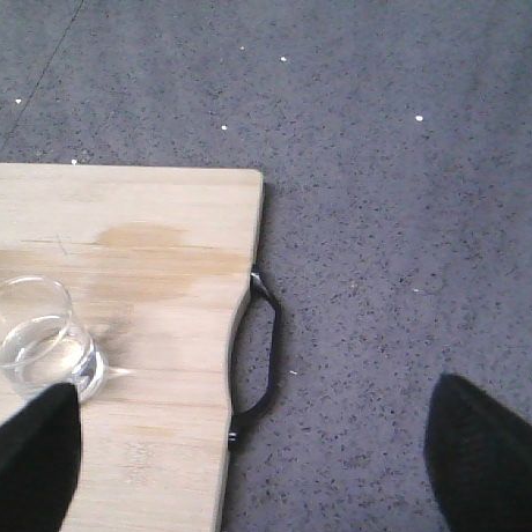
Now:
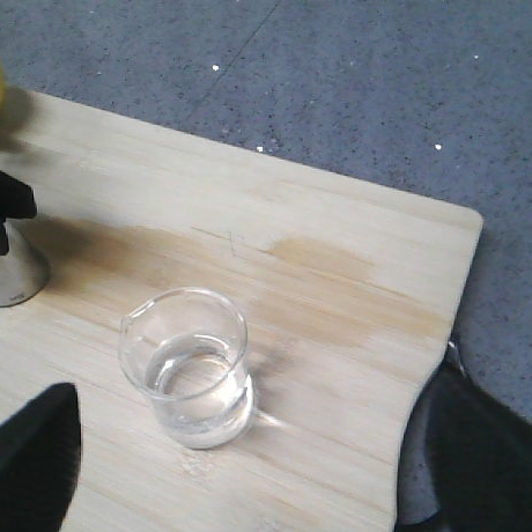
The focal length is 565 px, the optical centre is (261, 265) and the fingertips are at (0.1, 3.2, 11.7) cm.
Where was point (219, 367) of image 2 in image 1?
[68, 343]
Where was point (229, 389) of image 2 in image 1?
[77, 354]
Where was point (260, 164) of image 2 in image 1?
[73, 174]
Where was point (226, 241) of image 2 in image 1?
[55, 244]
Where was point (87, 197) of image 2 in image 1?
out of view
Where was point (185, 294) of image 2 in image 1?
[13, 285]
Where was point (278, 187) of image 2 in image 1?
[93, 189]
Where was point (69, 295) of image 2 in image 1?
out of view
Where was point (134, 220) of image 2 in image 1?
out of view
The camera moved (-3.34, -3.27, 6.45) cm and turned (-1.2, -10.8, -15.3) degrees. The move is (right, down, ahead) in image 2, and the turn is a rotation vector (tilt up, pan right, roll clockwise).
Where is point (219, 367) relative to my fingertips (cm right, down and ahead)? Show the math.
Match in image 1: (68, 343)
Lens distortion: small
With the camera's turn undone = (68, 343) rotated by (1.2, 10.8, 15.3) degrees = (169, 290)
Disparity in y = 290 - 367 = -77 px
Pixels from centre = 290 - 265 = 25 px
Depth = (focal length × move down - pixels from centre × move ahead) / disparity = (565 × (-3.27) - 25 × 6.45) / (-77) = (-1847.55 - 161.25) / (-77) = -2008.8 / (-77) = 26.1 cm
Right of the camera = (x - centre x) × depth / focal length = (219 - 261) × 26.1 / 565 = -1.9 cm
Down from the camera = (y - centre y) × depth / focal length = (367 - 265) × 26.1 / 565 = 4.7 cm
Offset = (right, down, depth) - fingertips = (-1.9, 4.7, 26.1) - (0.1, 3.2, 11.7) = (-2.0, 1.5, 14.4) cm
Between the fingers? no
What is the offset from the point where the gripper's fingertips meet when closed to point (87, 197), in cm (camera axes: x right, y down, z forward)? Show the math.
Match in image 1: out of view, so can't triangulate
Estimated depth ≈ 34.8 cm
Right of the camera = (x - centre x) × depth / focal length = (87 - 261) × 34.8 / 565 = -10.7 cm
Down from the camera = (y - centre y) × depth / focal length = (197 - 265) × 34.8 / 565 = -4.2 cm
Offset = (right, down, depth) - fingertips = (-10.7, -4.2, 34.8) - (0.1, 3.2, 11.7) = (-10.8, -7.4, 23.1) cm
Between the fingers? no
